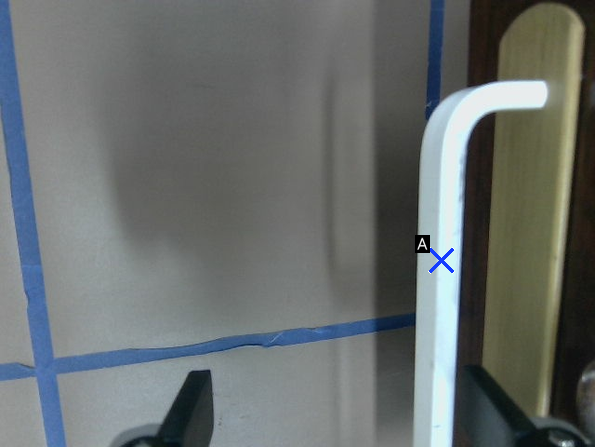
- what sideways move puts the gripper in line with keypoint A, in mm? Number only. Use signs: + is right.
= 27
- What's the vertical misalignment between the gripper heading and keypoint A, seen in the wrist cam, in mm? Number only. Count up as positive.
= 52
